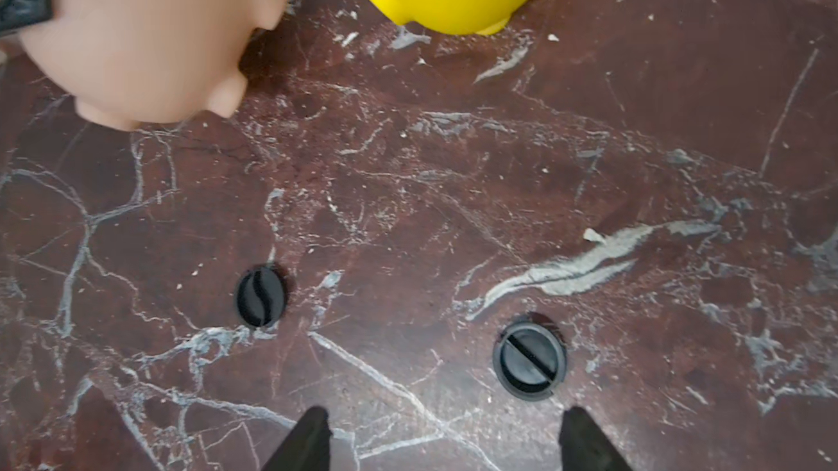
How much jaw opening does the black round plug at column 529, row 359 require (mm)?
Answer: 36
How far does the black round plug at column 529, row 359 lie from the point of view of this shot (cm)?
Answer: 21.7
